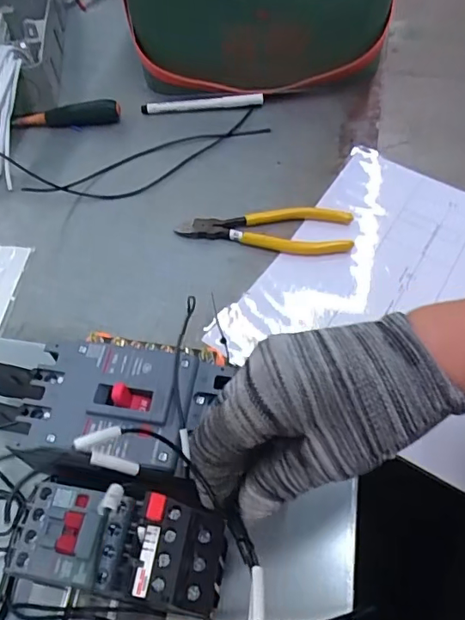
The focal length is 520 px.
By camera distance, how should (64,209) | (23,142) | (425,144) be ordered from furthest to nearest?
(425,144)
(23,142)
(64,209)

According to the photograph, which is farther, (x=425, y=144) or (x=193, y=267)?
(x=425, y=144)

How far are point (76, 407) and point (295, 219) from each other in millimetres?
281

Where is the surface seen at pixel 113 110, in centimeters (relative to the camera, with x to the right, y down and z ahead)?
(-13.5, -22.5, 57.5)

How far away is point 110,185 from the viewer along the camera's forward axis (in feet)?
1.732

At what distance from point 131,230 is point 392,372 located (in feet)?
1.078

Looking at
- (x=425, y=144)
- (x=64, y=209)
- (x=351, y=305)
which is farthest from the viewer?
(x=425, y=144)

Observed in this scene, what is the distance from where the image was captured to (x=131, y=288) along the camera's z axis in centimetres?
45.8

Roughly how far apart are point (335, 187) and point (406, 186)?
0.075 meters

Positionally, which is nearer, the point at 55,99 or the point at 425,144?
the point at 55,99

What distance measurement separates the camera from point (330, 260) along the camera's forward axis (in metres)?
0.474

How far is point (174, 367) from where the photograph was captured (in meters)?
0.326

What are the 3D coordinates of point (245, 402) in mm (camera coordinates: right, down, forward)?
(6, 42, 234)

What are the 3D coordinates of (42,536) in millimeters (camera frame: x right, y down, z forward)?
(-97, 116, 262)

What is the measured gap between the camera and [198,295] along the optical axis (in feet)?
1.486

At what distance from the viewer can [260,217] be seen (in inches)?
19.39

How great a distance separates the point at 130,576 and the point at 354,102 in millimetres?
569

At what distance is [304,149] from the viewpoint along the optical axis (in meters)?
0.567

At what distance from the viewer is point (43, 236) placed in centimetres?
49.4

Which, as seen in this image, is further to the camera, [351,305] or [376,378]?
[351,305]

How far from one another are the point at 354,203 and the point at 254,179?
0.105 metres

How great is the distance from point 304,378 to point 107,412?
0.135m

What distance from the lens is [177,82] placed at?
0.587 metres
